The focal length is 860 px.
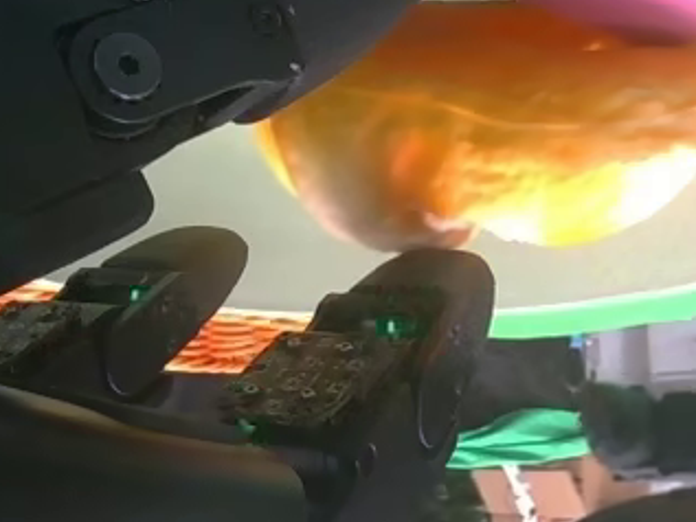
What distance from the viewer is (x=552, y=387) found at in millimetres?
1266

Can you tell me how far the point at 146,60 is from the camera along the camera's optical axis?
0.082 m

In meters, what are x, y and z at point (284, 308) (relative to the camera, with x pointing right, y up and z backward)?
(-0.020, -0.015, -0.268)

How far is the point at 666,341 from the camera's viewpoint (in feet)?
7.429

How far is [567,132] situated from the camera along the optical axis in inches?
5.60

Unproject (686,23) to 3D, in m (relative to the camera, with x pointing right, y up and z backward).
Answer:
(0.056, 0.039, -0.142)

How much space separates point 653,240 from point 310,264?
0.102m

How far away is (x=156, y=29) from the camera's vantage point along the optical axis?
3.25 inches

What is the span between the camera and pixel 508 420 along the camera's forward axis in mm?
1229

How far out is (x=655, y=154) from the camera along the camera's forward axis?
0.478 ft

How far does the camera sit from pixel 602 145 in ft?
0.470

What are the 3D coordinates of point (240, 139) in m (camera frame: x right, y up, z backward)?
(-0.033, 0.037, -0.261)

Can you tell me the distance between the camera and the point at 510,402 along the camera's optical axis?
123.0 cm
